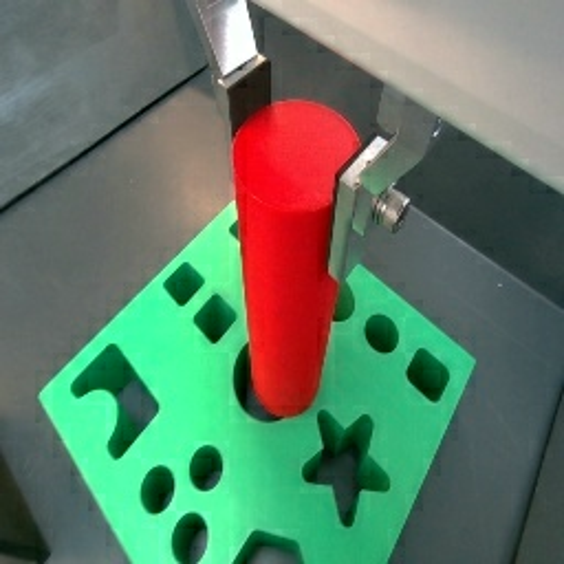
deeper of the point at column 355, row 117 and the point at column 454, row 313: point at column 355, row 117
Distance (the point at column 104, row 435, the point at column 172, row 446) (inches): 1.9
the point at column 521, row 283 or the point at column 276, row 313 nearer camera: point at column 276, row 313
